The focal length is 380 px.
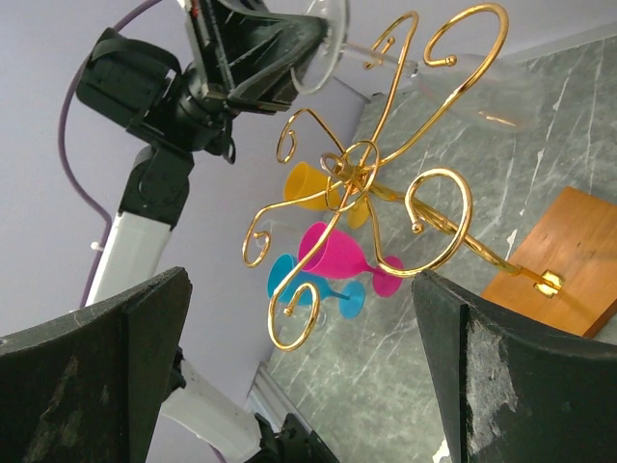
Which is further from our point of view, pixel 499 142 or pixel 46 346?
pixel 499 142

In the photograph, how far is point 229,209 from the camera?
2.806 ft

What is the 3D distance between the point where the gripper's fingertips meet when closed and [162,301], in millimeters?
55

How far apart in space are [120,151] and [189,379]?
471 millimetres

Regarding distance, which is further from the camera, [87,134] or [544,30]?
[87,134]

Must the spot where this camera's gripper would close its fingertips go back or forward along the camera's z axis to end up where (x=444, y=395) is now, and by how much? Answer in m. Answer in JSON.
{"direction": "back", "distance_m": 0.033}

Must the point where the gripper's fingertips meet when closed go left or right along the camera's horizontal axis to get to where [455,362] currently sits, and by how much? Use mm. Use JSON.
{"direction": "right", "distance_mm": 43}

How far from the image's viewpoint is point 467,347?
0.332 feet

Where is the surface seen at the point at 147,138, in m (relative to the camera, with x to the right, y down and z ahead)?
(-0.159, -0.086, 0.358)

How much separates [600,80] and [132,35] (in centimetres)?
78.1

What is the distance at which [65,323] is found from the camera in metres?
0.09

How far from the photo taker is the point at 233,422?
566 mm

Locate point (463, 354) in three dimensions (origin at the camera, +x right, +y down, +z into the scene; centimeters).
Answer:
(4.0, 3.4, 10.3)

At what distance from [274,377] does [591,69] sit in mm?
814

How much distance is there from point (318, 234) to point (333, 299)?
219 millimetres

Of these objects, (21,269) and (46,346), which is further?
(21,269)

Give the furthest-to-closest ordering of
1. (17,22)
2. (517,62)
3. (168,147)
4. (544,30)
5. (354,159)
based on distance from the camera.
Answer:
1. (354,159)
2. (17,22)
3. (517,62)
4. (544,30)
5. (168,147)

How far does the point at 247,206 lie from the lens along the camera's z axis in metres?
0.87

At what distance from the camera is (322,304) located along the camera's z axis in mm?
812

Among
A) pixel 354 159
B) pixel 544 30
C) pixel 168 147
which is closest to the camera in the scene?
pixel 168 147

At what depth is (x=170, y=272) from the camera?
5.17 inches

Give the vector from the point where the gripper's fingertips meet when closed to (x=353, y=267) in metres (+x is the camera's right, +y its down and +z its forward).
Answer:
(0.063, 0.045, 0.455)

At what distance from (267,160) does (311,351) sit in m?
0.44

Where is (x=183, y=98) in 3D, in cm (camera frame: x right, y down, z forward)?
(-12.1, -11.8, 34.4)

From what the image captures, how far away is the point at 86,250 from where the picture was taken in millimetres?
735

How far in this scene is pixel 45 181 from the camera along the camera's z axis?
693 millimetres

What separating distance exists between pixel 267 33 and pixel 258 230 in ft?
2.10
